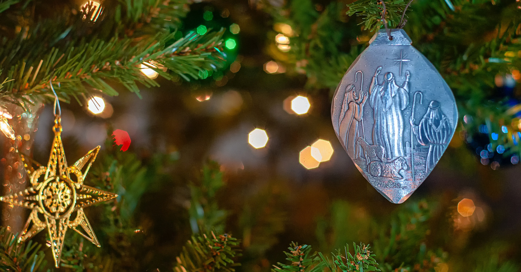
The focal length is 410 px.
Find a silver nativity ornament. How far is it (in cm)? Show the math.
Location: (394, 115)
Edges: (384, 31), (400, 202)
Size in pixels = √((400 − 384)² + (202 − 31)²) = 172 px
Real size ≈ 9.0 cm
Distance from the camera = focal length × real size / size in pixels = 410 × 9.0 / 172 = 21.5 cm
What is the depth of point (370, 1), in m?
0.210
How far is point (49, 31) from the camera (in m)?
0.252
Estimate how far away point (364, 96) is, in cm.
21.4
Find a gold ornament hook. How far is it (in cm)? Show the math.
Location: (55, 100)
Edges: (51, 77), (60, 126)
Size in pixels = √((60 − 51)² + (126 − 77)²) = 50 px
Real size ≈ 2.8 cm
Distance from the camera = focal length × real size / size in pixels = 410 × 2.8 / 50 = 23.0 cm
